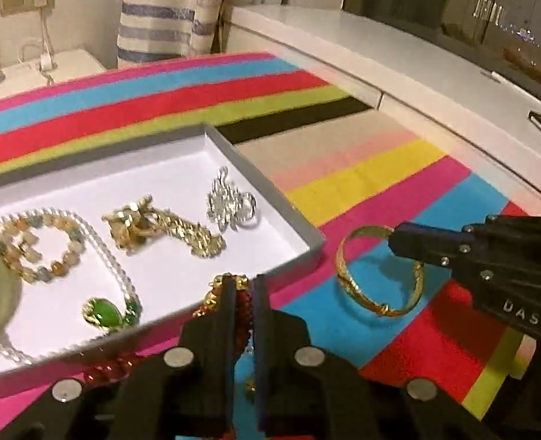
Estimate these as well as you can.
<question>How far is the green pendant at pixel (103, 314) located from the shallow white box at pixel (293, 224)?</question>
<answer>about 14.6 cm</answer>
<question>From this vantage point, how far off is the silver brooch at pixel (232, 203)?</question>
<answer>about 27.9 cm</answer>
<question>Give me the depth of the green pendant at pixel (103, 314).</question>
<answer>about 19.6 cm</answer>
<question>Now determine: the shallow white box at pixel (293, 224) or the spot at (466, 164), which is farther from the camera?</question>
<answer>the spot at (466, 164)</answer>
